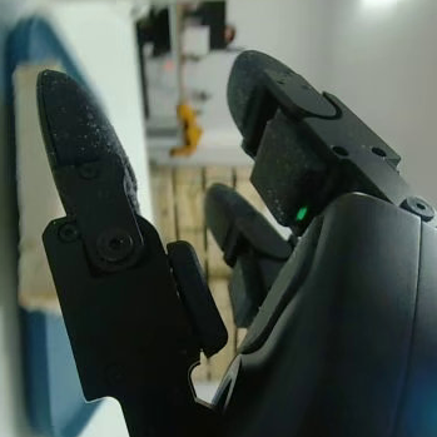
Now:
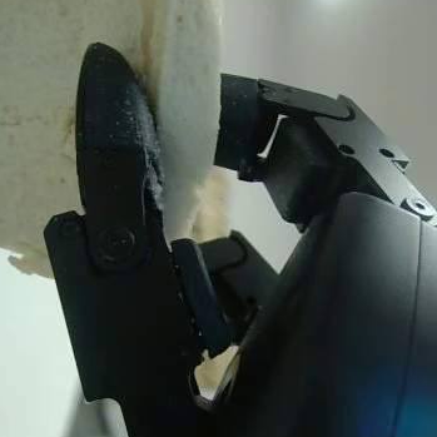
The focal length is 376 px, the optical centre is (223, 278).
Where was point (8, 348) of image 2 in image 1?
hidden
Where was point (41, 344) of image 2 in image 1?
hidden
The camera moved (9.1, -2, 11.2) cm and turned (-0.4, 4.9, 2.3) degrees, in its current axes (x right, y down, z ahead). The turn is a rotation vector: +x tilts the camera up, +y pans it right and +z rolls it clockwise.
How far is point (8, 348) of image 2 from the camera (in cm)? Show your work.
Match in image 1: hidden, so can't triangulate
Depth ≈ 44.1 cm
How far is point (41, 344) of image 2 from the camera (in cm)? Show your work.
Match in image 1: hidden, so can't triangulate
Depth ≈ 56.0 cm
